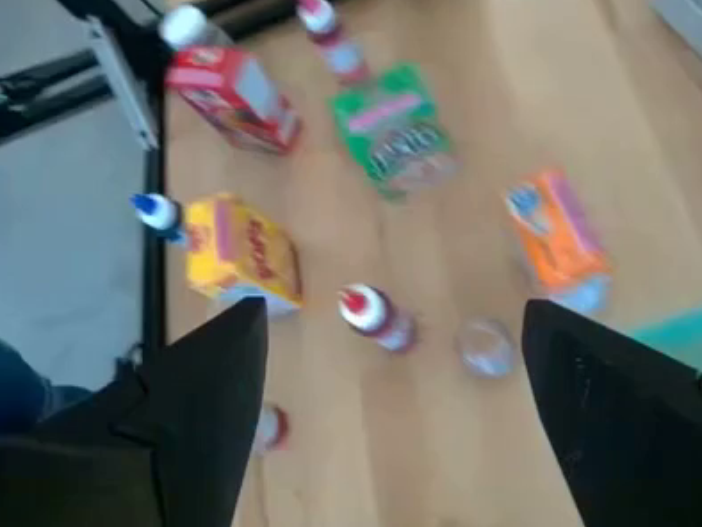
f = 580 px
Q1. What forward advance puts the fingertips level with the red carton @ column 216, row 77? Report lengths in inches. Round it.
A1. Still 16 inches.

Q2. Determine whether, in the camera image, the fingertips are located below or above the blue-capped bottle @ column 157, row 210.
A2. The fingertips appear below the blue-capped bottle @ column 157, row 210 in the camera image.

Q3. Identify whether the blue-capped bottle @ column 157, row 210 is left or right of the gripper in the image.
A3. Left, no doubt.

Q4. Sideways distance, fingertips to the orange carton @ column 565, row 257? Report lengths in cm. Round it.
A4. 12 centimeters to the right, more or less.

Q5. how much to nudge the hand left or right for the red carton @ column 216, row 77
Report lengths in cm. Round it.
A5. About 12 centimeters to the left, I think.

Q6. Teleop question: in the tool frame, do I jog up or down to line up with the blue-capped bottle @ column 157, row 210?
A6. Go down.

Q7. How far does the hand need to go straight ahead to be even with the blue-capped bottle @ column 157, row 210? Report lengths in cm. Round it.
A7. 38 centimeters ahead.

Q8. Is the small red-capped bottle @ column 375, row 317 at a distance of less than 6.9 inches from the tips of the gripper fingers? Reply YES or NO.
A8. NO

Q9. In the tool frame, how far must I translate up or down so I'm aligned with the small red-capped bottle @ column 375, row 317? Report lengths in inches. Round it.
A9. The gripper should go 6 inches down.

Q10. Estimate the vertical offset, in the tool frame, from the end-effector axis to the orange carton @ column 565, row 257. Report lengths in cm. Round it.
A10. You'd move 8 centimeters down.

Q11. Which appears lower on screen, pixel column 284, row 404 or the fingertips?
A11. Pixel column 284, row 404 is lower in the image.

